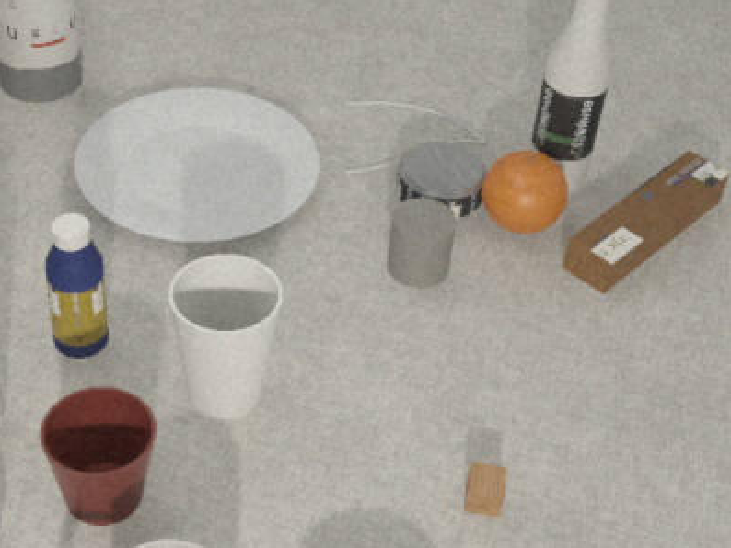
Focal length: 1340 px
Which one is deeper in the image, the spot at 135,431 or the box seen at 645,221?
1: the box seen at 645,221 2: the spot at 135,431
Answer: 1
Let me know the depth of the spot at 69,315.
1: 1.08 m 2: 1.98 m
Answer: 1
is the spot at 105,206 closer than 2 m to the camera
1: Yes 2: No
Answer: 1
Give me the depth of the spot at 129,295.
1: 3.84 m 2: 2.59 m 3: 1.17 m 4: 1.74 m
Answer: 3
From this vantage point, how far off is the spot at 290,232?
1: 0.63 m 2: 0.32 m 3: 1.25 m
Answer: 3
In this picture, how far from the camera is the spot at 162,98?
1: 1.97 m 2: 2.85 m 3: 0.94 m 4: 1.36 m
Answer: 4
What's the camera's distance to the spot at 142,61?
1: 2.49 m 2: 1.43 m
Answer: 2
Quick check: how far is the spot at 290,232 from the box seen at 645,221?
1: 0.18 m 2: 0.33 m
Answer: 2
